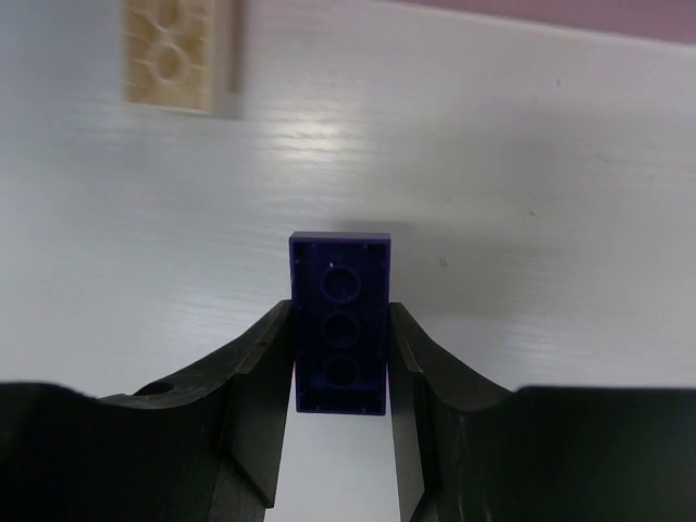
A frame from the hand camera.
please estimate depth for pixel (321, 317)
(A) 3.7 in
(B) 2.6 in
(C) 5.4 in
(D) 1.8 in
C
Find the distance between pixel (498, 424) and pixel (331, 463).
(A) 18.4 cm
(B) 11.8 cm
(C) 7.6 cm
A
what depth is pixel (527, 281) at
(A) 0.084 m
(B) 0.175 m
B
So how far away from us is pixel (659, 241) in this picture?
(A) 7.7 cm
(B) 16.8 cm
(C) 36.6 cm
B
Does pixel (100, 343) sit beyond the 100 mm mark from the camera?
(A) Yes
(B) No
A
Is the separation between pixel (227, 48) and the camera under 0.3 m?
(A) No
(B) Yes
B
